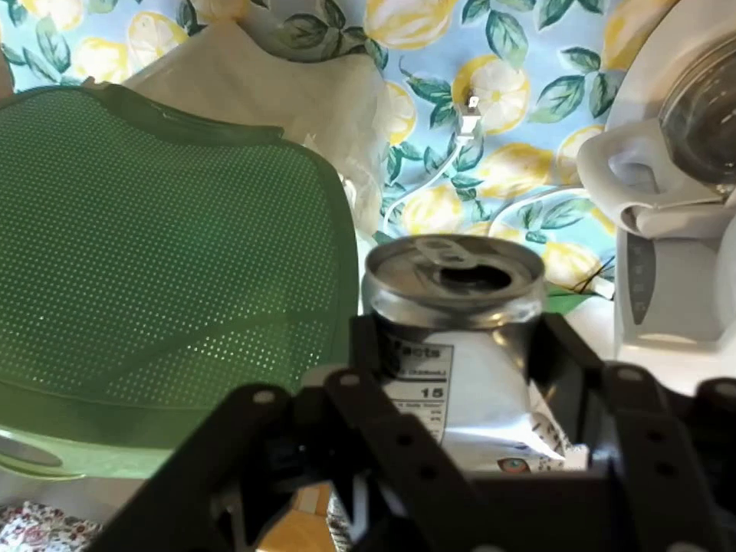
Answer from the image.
Query: From the camera, how far is the surface at (38, 201)?
A) 284 millimetres B) 163 millimetres
Result: A) 284 millimetres
Query: what's the real distance the surface at (38, 201) to the surface at (1, 248)
A) 49 millimetres B) 30 millimetres C) 19 millimetres
Result: B) 30 millimetres
Query: In this image, is the surface at (668, 511) over 140 millimetres away from the camera?
A) No B) Yes
Result: A) No
Query: I'd like to know the distance between the surface at (4, 320) and the surface at (102, 375).
A) 53 millimetres B) 114 millimetres C) 24 millimetres D) 11 millimetres
Result: A) 53 millimetres
Query: does the camera sit more than 130 millimetres from the surface at (320, 179)
A) Yes B) No
Result: A) Yes
Query: how far away is the surface at (320, 179) from the surface at (668, 511)
A) 588 millimetres B) 272 millimetres
Result: B) 272 millimetres
Query: Say the depth of the surface at (102, 375).
A) 424 millimetres B) 249 millimetres C) 722 millimetres D) 1229 millimetres
Result: B) 249 millimetres
